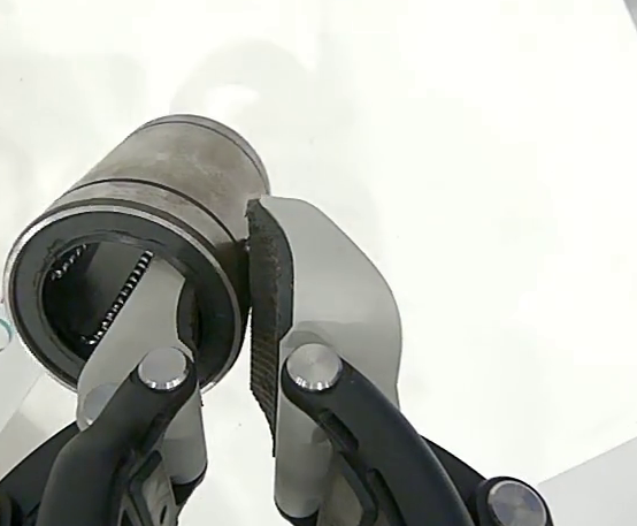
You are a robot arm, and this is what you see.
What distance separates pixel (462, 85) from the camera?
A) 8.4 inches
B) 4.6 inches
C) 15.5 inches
A)
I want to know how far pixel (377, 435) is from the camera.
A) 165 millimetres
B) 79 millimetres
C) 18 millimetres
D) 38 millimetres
B)
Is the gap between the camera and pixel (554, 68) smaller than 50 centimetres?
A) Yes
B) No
A)
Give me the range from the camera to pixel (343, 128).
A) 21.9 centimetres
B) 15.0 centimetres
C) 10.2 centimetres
A)
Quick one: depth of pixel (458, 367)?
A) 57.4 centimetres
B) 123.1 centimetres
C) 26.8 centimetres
C)
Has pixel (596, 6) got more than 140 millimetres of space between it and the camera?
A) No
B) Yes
B)
